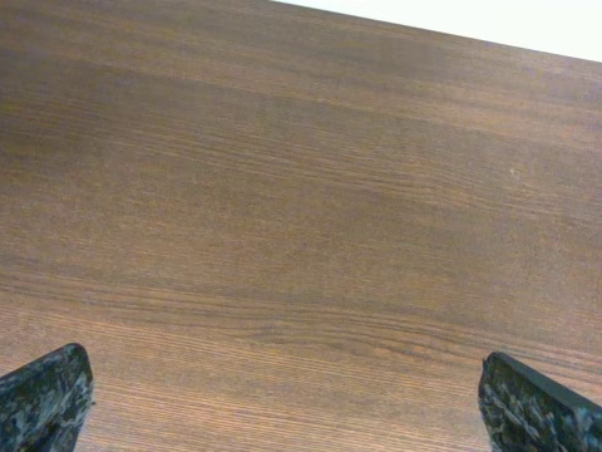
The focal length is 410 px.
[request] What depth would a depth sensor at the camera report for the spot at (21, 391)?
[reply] Depth: 6.9 centimetres.
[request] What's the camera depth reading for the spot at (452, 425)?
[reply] Around 36.5 centimetres.
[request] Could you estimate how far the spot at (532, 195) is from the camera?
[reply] It's roughly 46.3 centimetres from the lens.
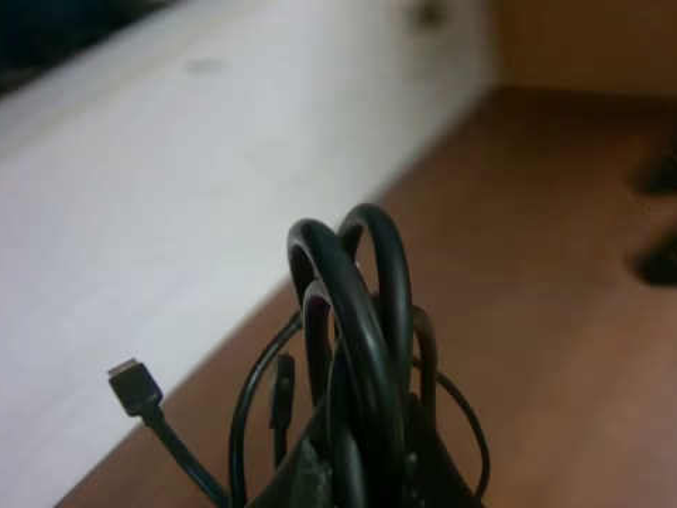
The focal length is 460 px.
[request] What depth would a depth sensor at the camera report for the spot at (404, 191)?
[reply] Depth: 81.4 centimetres.
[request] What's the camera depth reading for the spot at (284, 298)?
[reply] Around 72.8 centimetres.
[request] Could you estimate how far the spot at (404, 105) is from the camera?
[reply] It's roughly 82.8 centimetres from the lens.
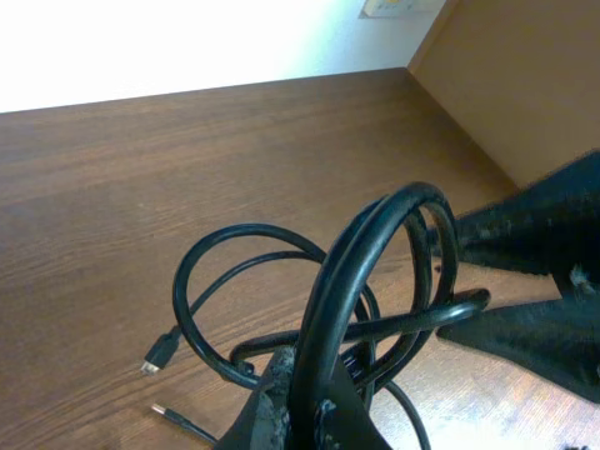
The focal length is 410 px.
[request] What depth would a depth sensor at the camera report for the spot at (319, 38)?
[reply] Depth: 74.5 centimetres.
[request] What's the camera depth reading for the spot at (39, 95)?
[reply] Around 55.1 centimetres.
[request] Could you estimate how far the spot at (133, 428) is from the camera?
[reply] It's roughly 38.7 centimetres from the lens.
